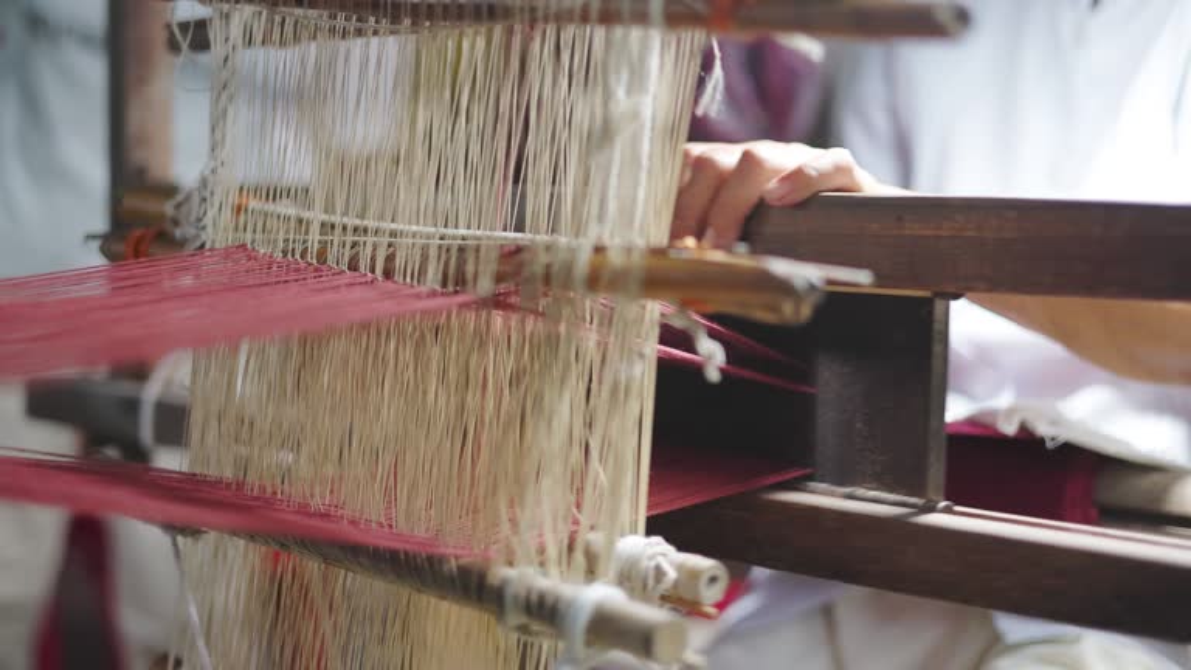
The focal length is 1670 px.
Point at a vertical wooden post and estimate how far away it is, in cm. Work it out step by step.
Location: (881, 393)
Edge pixels: (878, 295), (884, 490)
Span in pixels = √((884 - 878)² + (490 - 295)²) = 195 px
True span ≈ 10.0 cm
Distance from the camera = focal length × true span / span in pixels = 1670 × 10.0 / 195 = 85.6 cm
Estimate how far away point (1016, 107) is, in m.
1.230
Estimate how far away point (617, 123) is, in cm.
68.4
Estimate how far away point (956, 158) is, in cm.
124.4
